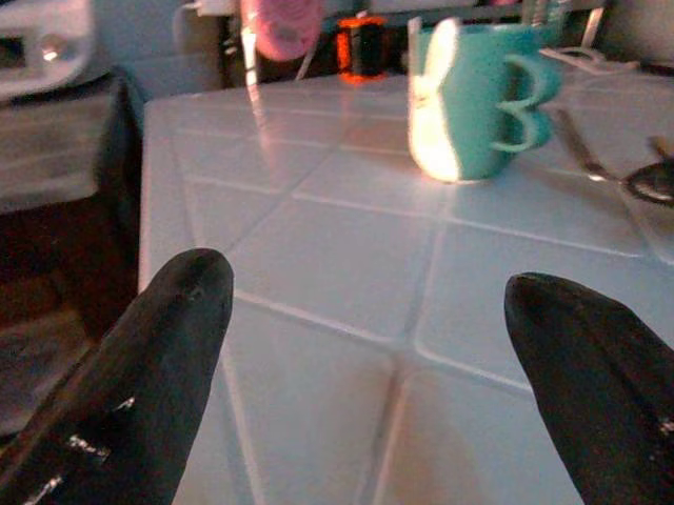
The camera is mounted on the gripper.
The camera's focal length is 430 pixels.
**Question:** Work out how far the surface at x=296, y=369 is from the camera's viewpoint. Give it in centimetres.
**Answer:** Close to 15 centimetres.

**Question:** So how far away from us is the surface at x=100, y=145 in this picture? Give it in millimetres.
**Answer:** Roughly 426 millimetres.

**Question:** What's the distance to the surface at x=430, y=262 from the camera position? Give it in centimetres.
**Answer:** Around 21 centimetres.

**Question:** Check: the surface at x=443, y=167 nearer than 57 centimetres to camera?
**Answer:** Yep.

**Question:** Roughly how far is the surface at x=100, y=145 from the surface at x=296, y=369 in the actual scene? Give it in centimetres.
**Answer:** My estimate is 38 centimetres.

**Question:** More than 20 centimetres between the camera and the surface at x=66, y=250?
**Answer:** Yep.

